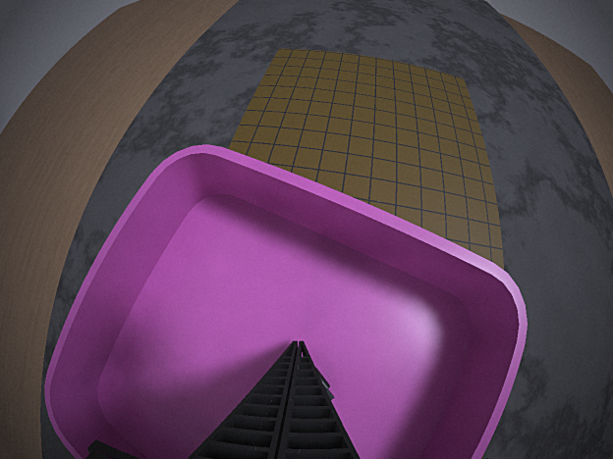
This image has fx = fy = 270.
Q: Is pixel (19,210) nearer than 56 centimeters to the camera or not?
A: Nope.
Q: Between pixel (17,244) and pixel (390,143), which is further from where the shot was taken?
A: Pixel (17,244).
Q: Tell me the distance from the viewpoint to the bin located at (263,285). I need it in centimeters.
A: 16.3 centimeters.
